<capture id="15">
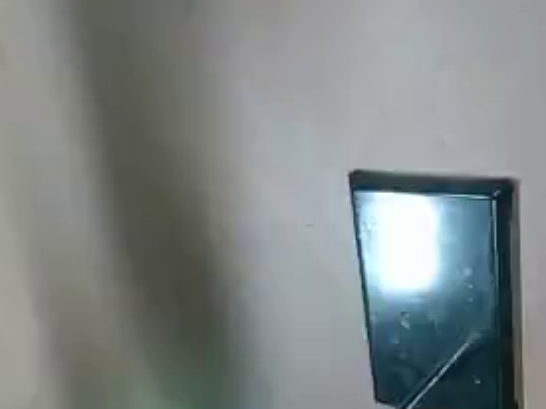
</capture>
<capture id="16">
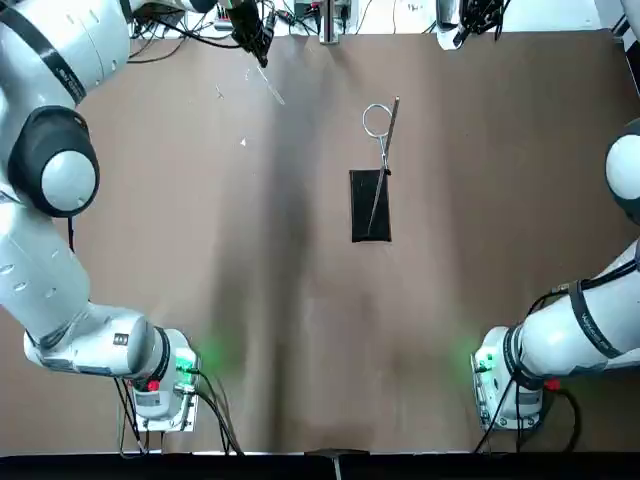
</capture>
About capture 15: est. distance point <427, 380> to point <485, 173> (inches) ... 7
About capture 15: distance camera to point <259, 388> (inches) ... 30
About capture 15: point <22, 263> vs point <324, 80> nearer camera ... point <324, 80>
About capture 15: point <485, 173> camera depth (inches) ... 21
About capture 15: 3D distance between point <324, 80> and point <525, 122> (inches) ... 6
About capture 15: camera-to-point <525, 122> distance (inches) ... 20
